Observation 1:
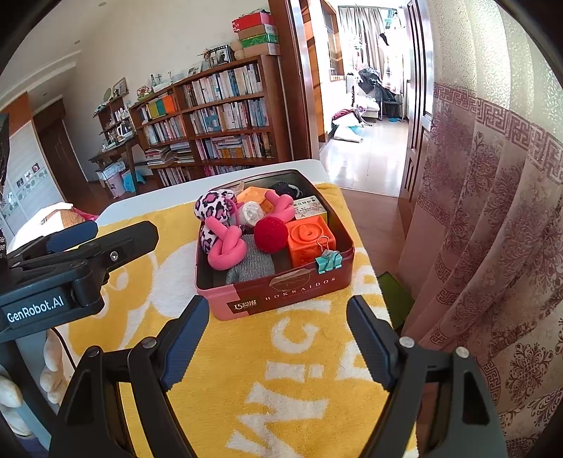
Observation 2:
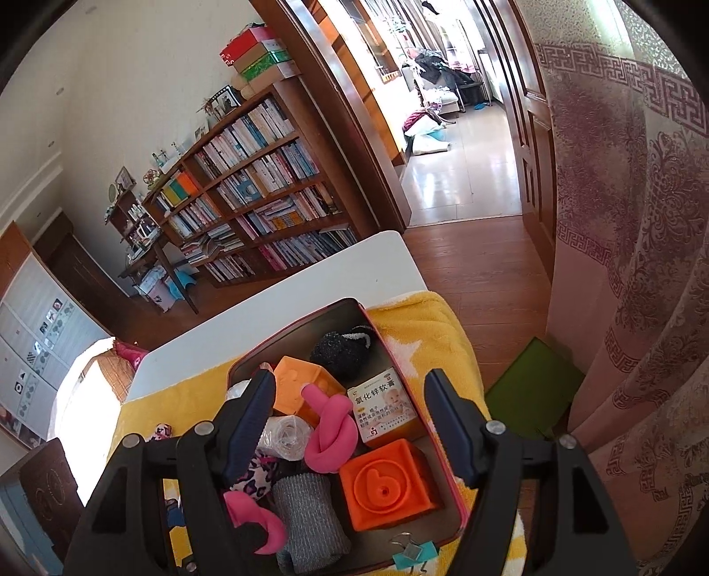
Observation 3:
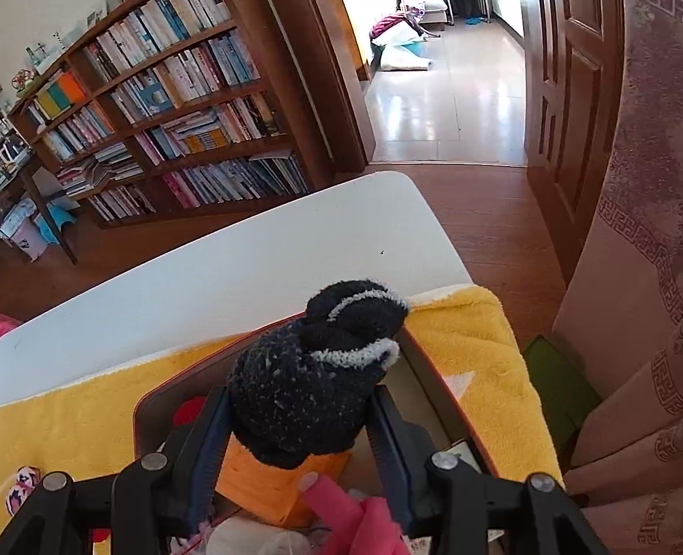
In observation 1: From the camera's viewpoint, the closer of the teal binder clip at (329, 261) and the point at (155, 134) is the teal binder clip at (329, 261).
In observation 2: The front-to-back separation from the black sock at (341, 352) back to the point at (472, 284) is 0.9 m.
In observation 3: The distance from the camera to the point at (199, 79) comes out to 1.1 m.
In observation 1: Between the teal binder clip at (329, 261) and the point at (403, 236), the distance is 1.3 m.
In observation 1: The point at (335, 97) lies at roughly 2.8 m from the camera.
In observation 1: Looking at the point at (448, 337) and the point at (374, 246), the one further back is the point at (374, 246).
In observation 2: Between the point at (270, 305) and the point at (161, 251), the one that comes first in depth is the point at (270, 305).
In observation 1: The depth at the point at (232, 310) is 0.2 m.
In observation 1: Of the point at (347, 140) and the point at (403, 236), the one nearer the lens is the point at (403, 236).
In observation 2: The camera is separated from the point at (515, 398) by 0.7 m.
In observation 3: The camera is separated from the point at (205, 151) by 1.4 m.
